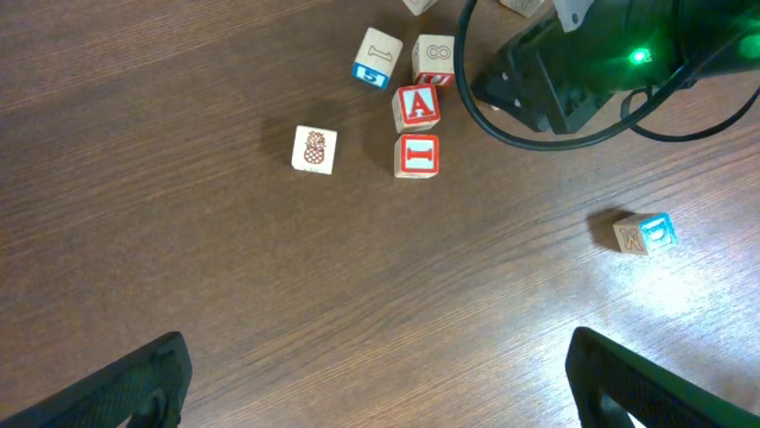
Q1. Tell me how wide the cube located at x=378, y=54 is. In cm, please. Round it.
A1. 3 cm.

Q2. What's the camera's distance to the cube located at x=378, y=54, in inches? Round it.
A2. 12 in.

